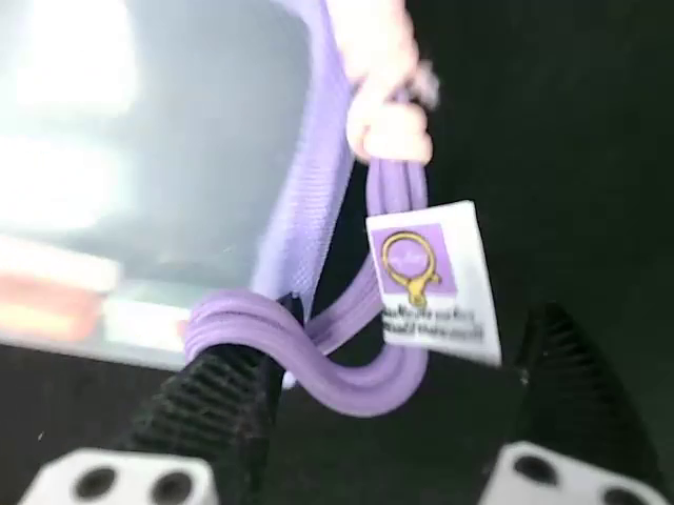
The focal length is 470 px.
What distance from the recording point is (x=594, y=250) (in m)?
0.20

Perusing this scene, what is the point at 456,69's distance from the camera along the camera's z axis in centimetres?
17.6

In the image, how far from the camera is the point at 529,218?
198mm

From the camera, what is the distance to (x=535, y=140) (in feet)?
0.61

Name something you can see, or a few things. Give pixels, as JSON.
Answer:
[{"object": "pink braid", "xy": [384, 117]}]

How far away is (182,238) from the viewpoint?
0.20 m

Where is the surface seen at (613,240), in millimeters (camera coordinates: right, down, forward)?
(113, -5, 201)

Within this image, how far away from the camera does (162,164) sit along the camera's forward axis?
19.1cm

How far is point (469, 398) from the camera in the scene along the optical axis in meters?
0.24

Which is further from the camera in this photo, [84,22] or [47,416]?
[47,416]

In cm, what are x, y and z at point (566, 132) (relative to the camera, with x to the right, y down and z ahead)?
(8.5, -4.7, 18.4)

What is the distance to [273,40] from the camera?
17.0 cm

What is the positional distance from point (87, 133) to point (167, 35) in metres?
0.05

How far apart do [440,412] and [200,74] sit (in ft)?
0.63

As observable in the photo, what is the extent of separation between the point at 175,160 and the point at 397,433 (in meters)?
0.17
